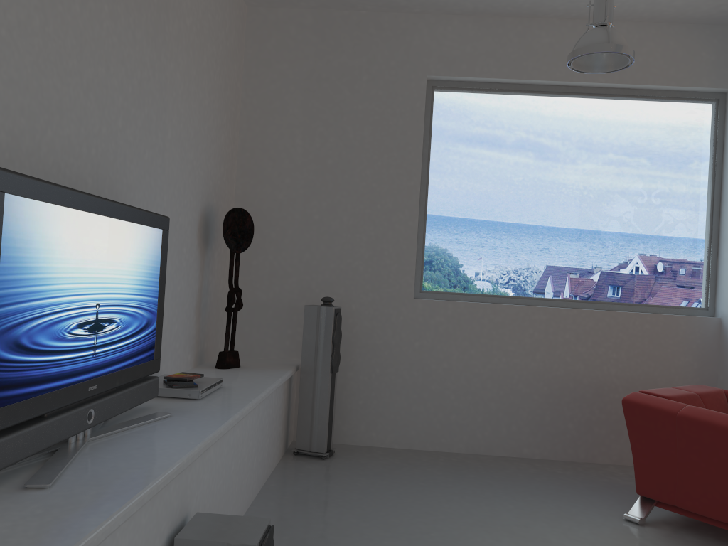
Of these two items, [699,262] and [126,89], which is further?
[699,262]

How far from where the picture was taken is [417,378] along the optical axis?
504cm

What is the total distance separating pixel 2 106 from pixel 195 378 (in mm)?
1740

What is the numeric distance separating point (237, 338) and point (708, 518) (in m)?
3.46

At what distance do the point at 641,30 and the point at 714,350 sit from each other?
2.58 metres

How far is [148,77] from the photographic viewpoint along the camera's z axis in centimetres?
329

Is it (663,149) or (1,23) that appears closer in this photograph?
(1,23)

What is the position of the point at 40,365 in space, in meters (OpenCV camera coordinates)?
(-1.03, 0.29, 2.01)

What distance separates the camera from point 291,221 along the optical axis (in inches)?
201

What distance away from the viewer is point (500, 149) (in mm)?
5164

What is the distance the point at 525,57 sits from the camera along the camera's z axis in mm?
5038

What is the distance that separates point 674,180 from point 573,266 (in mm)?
1063

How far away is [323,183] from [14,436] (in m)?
3.51

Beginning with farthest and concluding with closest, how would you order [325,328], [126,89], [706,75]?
[706,75] > [325,328] > [126,89]

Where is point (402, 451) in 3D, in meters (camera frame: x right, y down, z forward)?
(0.30, 1.40, 4.97)

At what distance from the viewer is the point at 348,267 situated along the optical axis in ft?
16.7

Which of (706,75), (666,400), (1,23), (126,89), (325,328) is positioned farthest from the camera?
(706,75)

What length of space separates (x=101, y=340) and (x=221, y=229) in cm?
247

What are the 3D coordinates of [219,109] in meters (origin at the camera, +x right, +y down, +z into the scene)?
(-1.05, -1.19, 4.57)

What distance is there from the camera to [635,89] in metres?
5.09

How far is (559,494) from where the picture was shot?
4129 mm

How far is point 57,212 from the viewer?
2049 millimetres

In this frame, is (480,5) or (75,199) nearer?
(75,199)
